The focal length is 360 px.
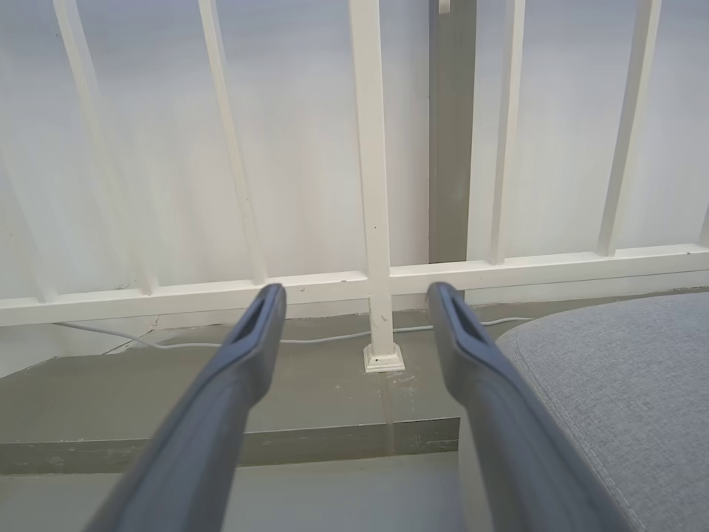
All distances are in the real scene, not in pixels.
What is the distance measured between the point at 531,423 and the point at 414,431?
0.555 m

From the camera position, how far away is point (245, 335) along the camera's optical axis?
0.297ft

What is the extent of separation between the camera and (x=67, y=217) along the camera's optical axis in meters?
0.793

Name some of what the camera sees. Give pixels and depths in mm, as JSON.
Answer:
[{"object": "white railing", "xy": [374, 184], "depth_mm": 558}, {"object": "washed-out bright wall", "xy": [300, 133], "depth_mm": 763}]

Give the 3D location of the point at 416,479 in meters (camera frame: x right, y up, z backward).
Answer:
(0.094, -0.327, -0.553)

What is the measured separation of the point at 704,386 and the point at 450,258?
59.0cm

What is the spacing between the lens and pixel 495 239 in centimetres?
61.7

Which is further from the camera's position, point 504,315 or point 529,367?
point 504,315

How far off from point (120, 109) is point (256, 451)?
2.385 feet

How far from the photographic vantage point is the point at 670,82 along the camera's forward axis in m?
0.739

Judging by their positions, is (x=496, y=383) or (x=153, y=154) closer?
(x=496, y=383)

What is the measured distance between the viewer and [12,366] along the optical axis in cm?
75.0

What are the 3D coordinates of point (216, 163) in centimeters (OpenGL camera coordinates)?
(-30.3, 22.4, -78.3)

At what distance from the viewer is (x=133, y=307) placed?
61.9cm

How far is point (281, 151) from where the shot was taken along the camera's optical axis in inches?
30.64

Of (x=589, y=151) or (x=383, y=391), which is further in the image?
(x=589, y=151)

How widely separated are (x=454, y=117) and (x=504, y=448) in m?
0.731

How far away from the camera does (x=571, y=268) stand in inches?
24.29
